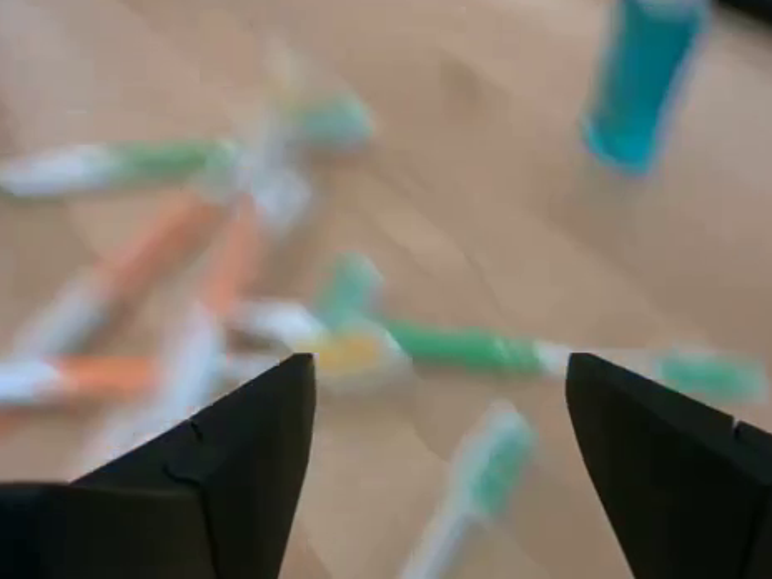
Operator: What forward distance along the tool axis separates the fingertips from the blue bottle located at 661,7?
Robot: About 9.3 centimetres.
Operator: how far left or right do the fingers have to go to be in line with the blue bottle located at 661,7
Robot: Right by 7.5 centimetres.
Operator: How far is the toothbrush located at 494,453 beyond where the jaws currently end, along the gripper axis?
Robot: About 3.1 centimetres.
Operator: Is the toothbrush located at 494,453 on the left or right of the gripper as seen in the photo?
Robot: Right.
